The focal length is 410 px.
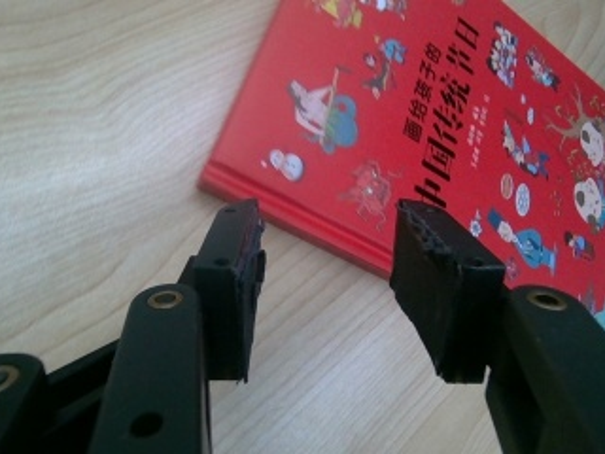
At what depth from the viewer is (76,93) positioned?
0.132 metres

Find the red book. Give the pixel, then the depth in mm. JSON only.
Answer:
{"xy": [454, 122], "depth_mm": 195}

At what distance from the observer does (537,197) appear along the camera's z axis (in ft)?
0.703

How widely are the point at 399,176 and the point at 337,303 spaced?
0.059 metres

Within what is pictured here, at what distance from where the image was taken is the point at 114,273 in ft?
0.419

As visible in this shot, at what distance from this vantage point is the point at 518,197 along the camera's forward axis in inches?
8.13

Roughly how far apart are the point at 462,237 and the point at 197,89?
0.367 ft

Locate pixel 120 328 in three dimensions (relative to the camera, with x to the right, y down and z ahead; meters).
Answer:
(-0.057, 0.032, 0.126)

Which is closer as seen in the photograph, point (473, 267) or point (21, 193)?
point (473, 267)

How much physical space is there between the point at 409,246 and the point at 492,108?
15.0 cm

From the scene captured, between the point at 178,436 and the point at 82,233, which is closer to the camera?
the point at 178,436

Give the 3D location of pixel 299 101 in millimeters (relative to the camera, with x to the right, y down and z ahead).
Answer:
(-1, -48, 158)

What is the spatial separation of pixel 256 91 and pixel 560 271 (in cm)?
17.6

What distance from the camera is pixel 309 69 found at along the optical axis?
0.164m

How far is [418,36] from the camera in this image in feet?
0.639

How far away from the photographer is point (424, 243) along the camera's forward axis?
87 mm

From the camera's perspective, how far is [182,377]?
5.4 cm

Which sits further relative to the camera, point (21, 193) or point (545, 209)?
point (545, 209)
